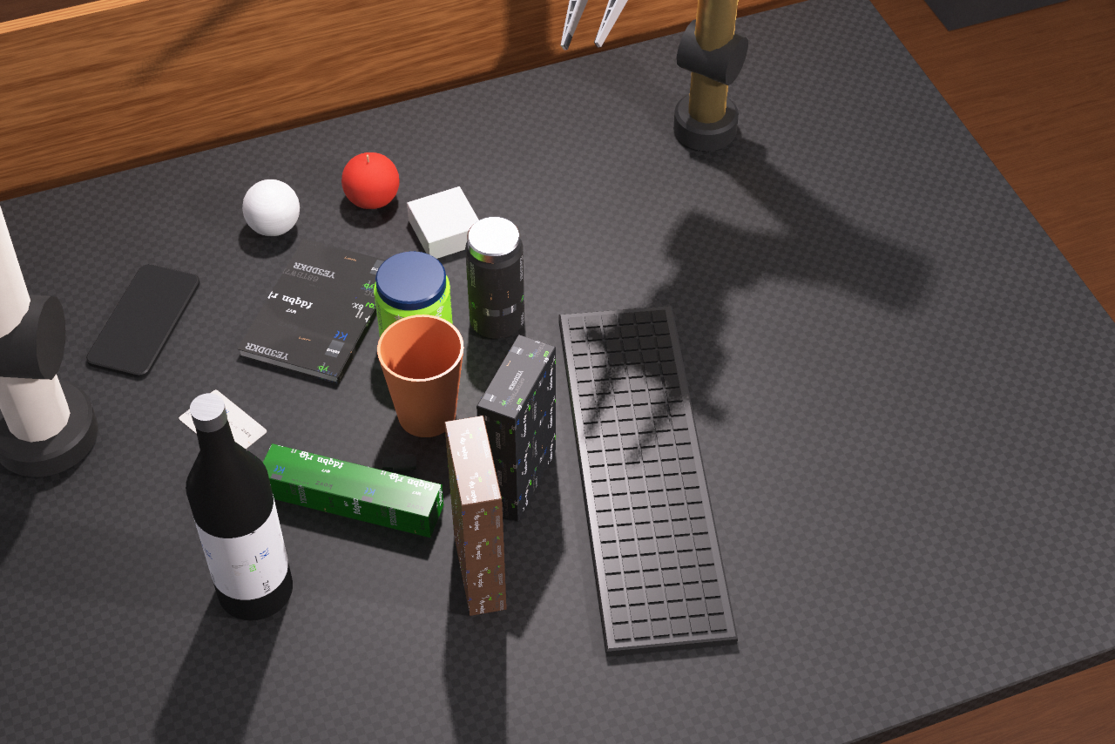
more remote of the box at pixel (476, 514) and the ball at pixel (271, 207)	the ball
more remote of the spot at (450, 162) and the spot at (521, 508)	the spot at (450, 162)
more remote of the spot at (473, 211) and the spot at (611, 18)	the spot at (473, 211)
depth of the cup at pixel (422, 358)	1.81 m
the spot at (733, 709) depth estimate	1.62 m
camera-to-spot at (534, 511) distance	1.76 m
